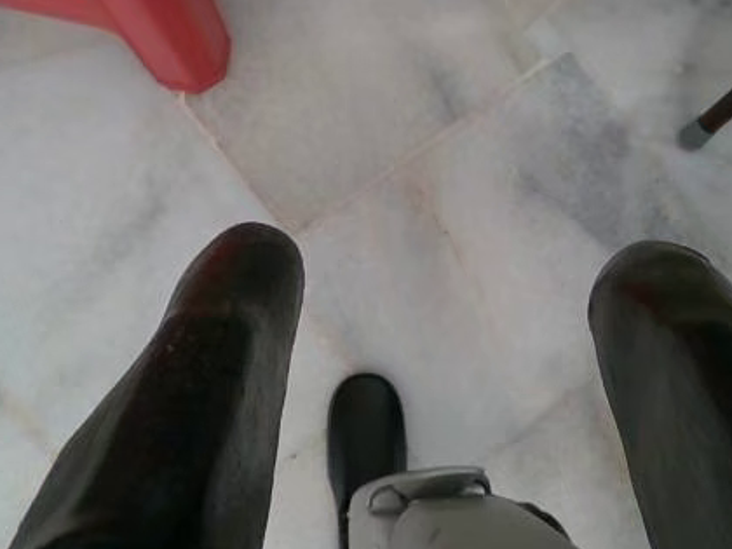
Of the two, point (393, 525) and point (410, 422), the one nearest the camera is point (393, 525).
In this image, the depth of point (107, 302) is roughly 65 cm.
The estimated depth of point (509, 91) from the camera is 68 cm.
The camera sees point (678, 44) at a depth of 69 cm.
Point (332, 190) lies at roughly 67 cm from the camera.
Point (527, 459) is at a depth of 65 cm.
